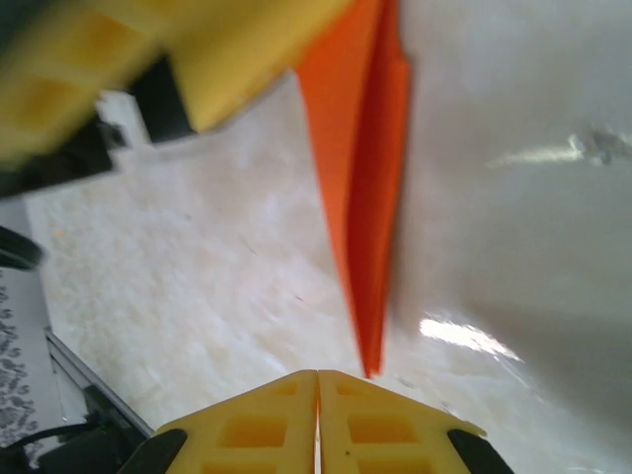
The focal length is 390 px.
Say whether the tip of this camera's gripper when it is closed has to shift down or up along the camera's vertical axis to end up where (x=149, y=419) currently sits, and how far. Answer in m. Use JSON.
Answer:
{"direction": "down", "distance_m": 0.108}

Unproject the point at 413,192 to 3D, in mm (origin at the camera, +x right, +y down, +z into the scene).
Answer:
(28, -14, 111)

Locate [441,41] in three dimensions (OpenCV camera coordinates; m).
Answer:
(0.032, -0.050, 0.097)

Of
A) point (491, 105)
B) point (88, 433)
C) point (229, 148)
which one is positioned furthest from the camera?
point (88, 433)

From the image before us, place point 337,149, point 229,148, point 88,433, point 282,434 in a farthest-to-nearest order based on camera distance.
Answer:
point 88,433
point 229,148
point 337,149
point 282,434

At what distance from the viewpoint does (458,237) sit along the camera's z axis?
104 millimetres

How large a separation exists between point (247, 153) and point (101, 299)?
25.9 centimetres

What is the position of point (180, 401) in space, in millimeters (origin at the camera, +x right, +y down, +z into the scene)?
(-91, 107, 258)

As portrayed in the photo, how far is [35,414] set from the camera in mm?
571

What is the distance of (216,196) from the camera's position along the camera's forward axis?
7.11 inches

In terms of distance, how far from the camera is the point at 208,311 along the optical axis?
0.207 metres

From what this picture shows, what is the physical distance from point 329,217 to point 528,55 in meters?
0.072

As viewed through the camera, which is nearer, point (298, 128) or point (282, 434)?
point (282, 434)

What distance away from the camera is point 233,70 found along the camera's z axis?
0.105 metres

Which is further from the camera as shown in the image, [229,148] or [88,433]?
[88,433]

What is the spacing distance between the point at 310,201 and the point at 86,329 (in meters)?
0.363

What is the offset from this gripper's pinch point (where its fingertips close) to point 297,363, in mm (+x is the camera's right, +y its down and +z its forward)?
(-8, 16, 69)

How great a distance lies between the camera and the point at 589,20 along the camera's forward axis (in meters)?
0.077

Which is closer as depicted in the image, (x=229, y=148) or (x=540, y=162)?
(x=540, y=162)

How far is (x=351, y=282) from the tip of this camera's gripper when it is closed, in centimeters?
4.1

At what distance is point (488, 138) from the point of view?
3.70 inches

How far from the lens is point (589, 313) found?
0.086 m

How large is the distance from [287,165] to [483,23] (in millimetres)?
77

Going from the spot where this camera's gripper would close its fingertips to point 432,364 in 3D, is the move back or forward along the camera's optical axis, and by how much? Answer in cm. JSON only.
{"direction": "forward", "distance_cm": 2.4}

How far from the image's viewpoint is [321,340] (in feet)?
0.490

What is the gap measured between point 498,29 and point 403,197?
0.154 ft

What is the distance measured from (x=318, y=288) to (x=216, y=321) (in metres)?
0.082
